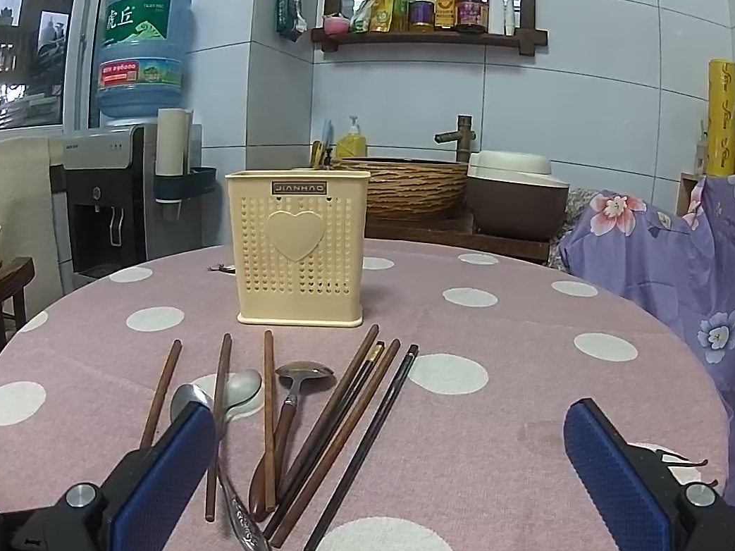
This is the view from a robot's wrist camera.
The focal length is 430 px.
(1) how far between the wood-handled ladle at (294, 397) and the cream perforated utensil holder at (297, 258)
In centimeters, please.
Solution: ~16.7 centimeters
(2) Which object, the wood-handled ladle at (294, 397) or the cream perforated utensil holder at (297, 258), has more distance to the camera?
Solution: the cream perforated utensil holder
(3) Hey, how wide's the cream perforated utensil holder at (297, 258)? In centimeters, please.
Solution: ~12.9 centimeters
